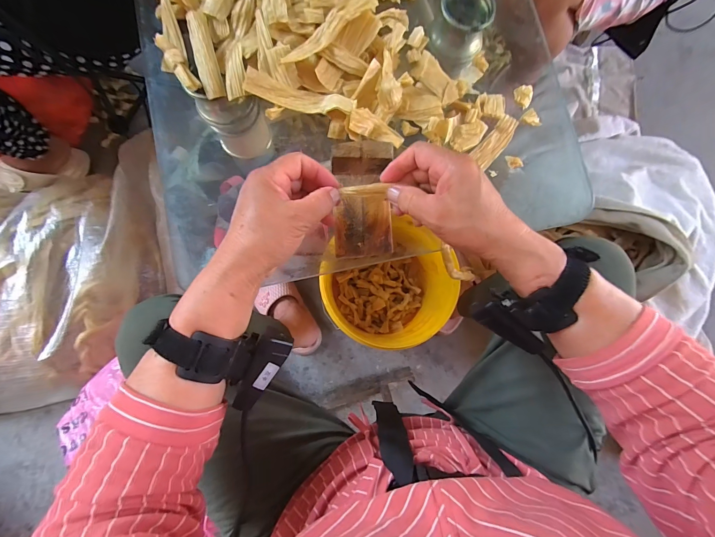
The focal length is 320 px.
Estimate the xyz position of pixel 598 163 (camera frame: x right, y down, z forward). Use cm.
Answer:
(54.3, -23.6, 71.3)

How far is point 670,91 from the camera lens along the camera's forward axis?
3.067ft

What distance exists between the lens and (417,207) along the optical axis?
10.30 inches

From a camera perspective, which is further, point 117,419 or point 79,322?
point 79,322

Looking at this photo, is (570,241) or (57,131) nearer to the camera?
(570,241)

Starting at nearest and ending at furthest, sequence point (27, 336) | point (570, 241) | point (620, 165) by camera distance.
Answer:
point (570, 241), point (27, 336), point (620, 165)

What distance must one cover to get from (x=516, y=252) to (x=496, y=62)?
883mm

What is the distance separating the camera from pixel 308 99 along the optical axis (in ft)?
1.177

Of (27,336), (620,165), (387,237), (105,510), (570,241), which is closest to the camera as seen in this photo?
(105,510)

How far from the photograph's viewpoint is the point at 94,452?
21.4cm

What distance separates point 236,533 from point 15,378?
59.8cm

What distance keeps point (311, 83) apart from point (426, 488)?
0.413 meters

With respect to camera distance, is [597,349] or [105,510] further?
[597,349]

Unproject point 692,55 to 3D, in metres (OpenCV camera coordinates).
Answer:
(0.991, -0.631, 0.938)

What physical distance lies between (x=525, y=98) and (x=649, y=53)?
0.931 m

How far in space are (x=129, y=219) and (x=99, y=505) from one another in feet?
1.986

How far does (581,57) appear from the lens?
0.906 meters

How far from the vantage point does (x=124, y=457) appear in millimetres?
213

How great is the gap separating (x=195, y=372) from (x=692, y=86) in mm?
1419

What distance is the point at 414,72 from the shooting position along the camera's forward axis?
0.388m

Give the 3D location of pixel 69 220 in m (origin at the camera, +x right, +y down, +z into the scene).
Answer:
(-0.600, -0.100, 0.659)

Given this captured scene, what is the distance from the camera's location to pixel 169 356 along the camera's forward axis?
23.5 cm

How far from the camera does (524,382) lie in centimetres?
37.1
